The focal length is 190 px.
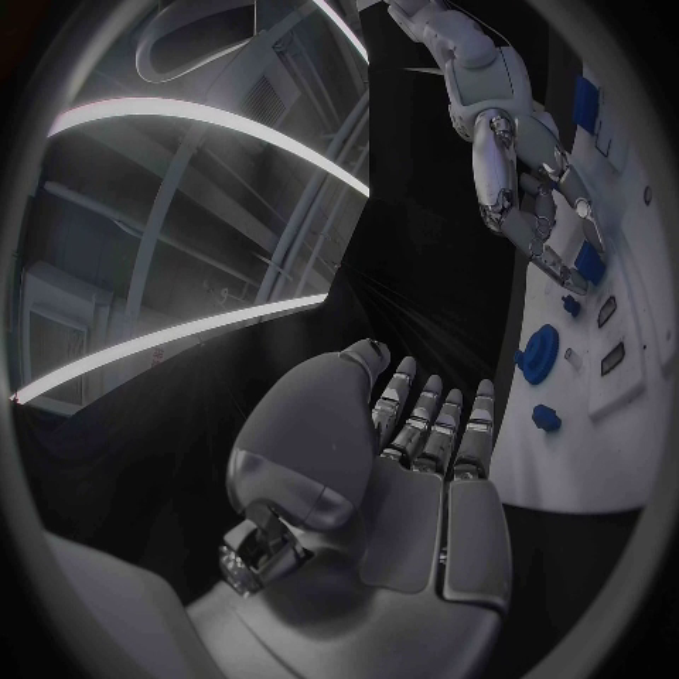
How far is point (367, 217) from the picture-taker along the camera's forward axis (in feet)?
4.91

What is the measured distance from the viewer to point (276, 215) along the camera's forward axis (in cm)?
233.7

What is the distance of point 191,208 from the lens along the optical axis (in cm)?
143.1

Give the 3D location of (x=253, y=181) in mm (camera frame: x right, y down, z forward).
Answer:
(-1073, -1527, 1887)

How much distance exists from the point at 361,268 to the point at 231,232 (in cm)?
161.9

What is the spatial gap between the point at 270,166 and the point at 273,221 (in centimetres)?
59.9

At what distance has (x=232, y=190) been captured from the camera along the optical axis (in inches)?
68.43

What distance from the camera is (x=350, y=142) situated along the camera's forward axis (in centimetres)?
241.4

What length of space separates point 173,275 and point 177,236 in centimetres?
36.8

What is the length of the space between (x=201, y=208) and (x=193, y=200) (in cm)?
13.0

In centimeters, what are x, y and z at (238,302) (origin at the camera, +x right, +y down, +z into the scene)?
(-144.6, -42.7, 242.8)

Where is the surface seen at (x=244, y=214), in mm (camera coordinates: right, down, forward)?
(-1158, -1181, 1909)

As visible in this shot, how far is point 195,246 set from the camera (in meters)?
1.65

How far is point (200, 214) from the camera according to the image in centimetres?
153.7

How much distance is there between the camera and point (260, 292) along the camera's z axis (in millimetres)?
2598

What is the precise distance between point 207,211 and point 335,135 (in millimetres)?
1993

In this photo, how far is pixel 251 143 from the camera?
5.370ft
